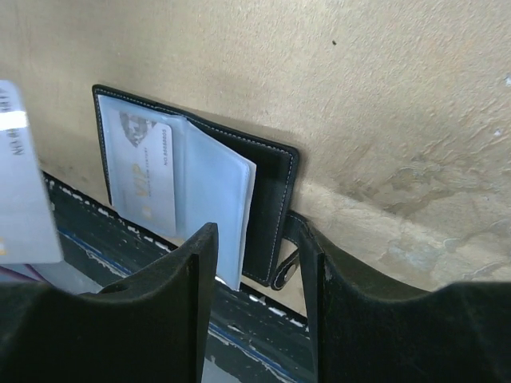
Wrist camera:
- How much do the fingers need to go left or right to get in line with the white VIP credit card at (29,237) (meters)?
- Left: 0.09 meters.
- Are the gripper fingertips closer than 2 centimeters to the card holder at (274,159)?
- No.
